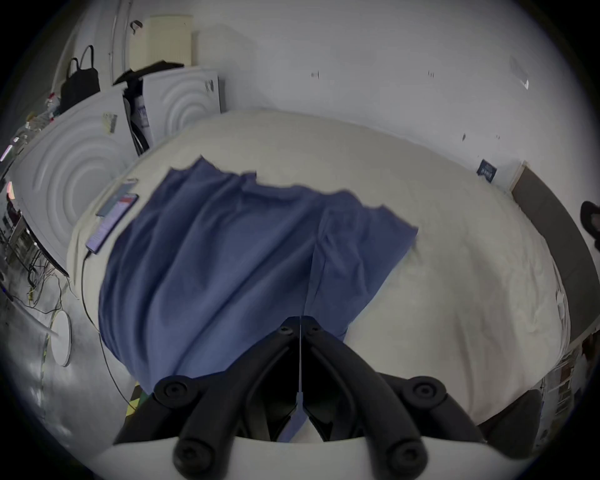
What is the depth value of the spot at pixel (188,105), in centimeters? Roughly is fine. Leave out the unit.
64
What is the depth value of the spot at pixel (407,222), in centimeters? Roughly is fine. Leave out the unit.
27
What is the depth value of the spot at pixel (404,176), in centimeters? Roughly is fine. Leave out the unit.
38
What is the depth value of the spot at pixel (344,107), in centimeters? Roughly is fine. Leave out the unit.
83
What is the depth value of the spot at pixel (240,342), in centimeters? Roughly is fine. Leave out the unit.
15
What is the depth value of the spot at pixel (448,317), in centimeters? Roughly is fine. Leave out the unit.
16
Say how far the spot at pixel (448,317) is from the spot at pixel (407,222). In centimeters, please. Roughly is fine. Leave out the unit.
17
